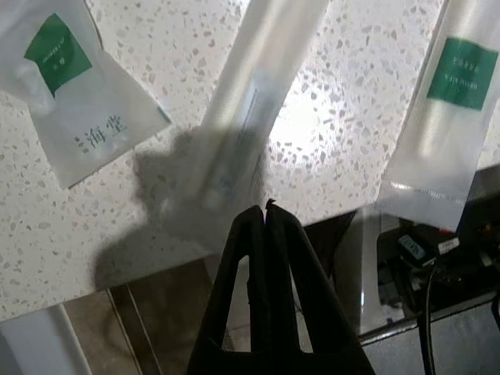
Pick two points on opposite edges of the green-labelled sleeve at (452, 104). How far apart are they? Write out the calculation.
Physical span ≈ 3.8 cm
Opposite edges: (415, 91), (490, 117)
Apparent span = √((490 - 415)² + (117 - 91)²) = 79 px
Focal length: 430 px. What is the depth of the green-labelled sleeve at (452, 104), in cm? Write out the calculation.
Distance from the camera = focal length · physical span / apparent span = 430 · 3.8 / 79 = 20.7 cm
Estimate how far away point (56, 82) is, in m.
0.199
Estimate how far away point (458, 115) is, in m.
0.206
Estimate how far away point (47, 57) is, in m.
0.197
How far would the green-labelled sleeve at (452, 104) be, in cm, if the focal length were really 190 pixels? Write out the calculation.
Distance from the camera = focal length · physical span / apparent span = 190 · 3.8 / 79 = 9.1 cm
